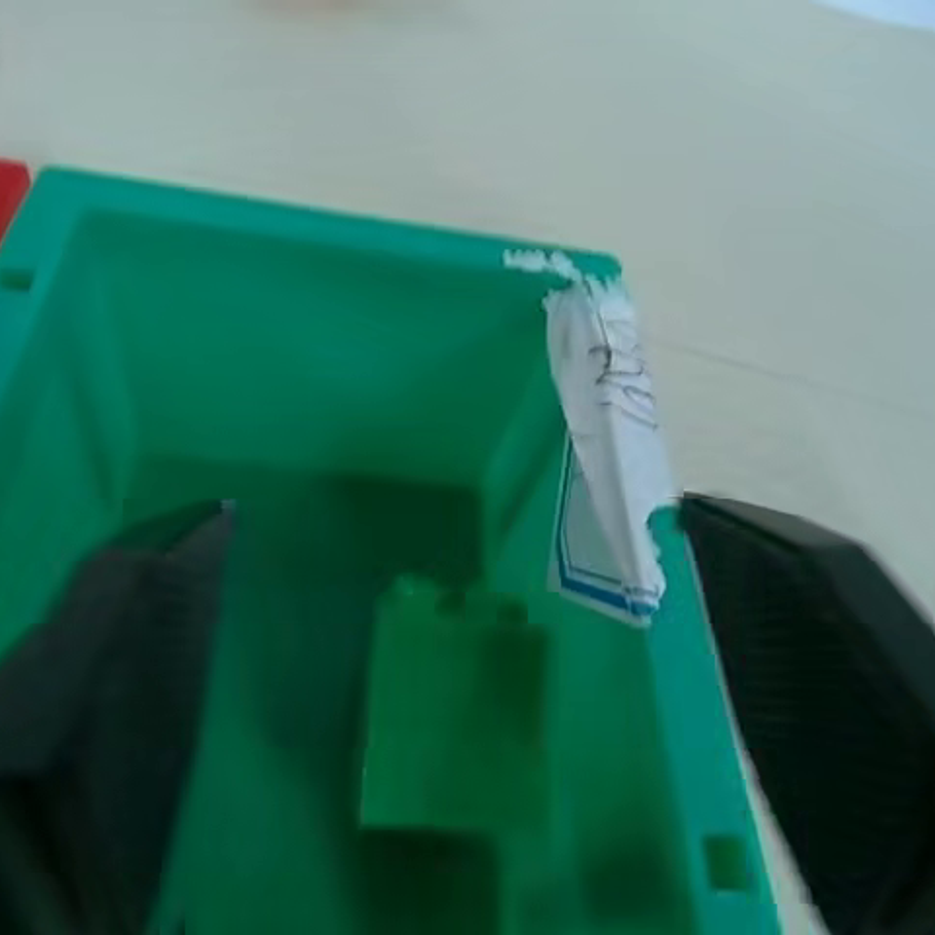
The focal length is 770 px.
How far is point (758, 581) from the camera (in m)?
0.08
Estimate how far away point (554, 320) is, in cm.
15.8
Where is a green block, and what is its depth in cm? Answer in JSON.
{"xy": [458, 667], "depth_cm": 15.1}
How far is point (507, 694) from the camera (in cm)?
15.0
